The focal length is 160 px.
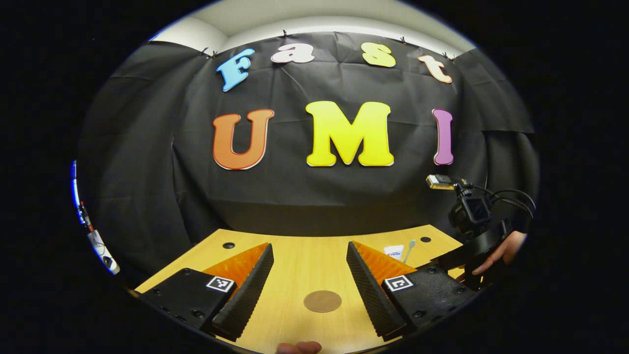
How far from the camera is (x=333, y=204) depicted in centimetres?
57.1

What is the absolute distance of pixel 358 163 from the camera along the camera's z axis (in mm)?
558

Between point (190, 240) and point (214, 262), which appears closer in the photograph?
point (214, 262)

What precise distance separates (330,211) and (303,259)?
23.1 cm

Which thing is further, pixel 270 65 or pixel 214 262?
pixel 270 65

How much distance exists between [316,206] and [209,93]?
0.827 metres

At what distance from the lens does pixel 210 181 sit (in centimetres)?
57.5

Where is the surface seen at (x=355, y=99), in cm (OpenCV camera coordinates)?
(16.7, -36.6, 53.7)

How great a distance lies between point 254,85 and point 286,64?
200 millimetres

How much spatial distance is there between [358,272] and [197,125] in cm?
83.2

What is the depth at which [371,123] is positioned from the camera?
21.06 inches

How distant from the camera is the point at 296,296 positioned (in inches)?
10.24

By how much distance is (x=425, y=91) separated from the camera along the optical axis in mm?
494

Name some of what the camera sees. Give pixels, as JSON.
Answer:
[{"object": "toothpaste", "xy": [393, 251]}, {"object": "coaster", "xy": [322, 301]}]

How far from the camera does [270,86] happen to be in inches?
22.26

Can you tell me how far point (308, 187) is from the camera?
57.5cm

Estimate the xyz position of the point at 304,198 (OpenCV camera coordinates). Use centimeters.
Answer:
(-3.6, 8.5, 57.5)
